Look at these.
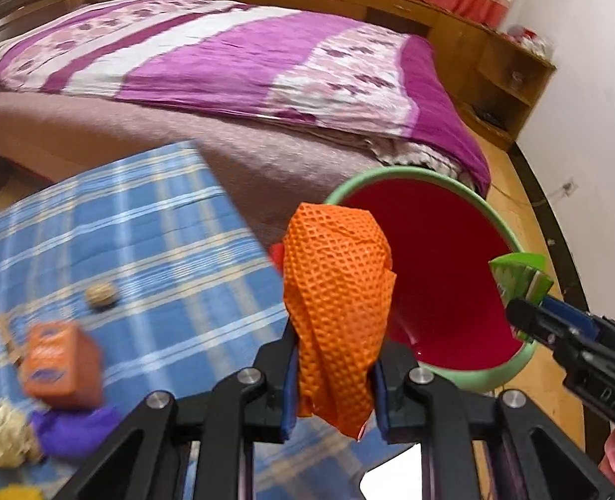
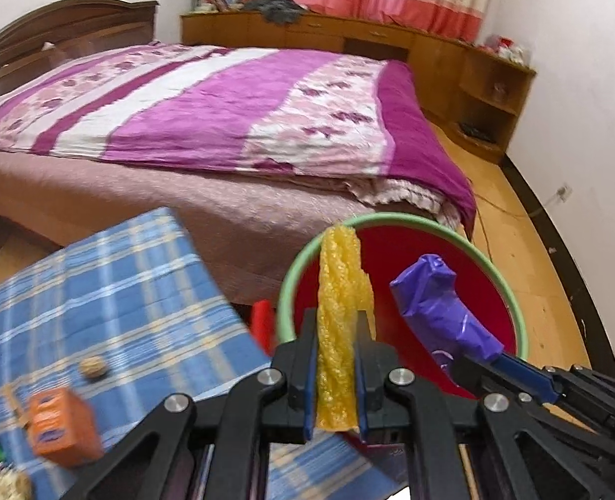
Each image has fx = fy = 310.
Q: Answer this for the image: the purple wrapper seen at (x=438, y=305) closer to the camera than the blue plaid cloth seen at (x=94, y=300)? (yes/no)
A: yes
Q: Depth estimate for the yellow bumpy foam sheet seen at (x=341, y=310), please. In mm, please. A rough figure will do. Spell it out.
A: one hundred eleven millimetres
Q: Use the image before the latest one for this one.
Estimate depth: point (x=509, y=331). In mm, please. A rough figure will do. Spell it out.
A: two hundred sixty millimetres
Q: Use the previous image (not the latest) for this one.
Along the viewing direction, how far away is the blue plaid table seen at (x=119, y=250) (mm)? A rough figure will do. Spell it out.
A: two hundred forty millimetres
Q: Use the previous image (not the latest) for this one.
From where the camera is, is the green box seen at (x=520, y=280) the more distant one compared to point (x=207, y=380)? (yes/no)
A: no
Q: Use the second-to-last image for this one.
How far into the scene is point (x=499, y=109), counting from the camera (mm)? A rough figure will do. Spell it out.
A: one thousand nine hundred sixty-six millimetres
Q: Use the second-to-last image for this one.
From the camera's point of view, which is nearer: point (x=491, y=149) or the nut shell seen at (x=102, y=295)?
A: the nut shell seen at (x=102, y=295)
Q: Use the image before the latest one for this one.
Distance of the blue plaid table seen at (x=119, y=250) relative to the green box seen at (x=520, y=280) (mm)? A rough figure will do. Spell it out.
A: three hundred eleven millimetres
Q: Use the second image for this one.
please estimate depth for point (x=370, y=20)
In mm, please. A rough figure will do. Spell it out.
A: two thousand one hundred twenty-one millimetres
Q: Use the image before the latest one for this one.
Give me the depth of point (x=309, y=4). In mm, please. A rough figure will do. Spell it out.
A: two thousand eighty-four millimetres
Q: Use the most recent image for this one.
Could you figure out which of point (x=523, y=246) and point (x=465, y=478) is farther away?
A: point (x=523, y=246)
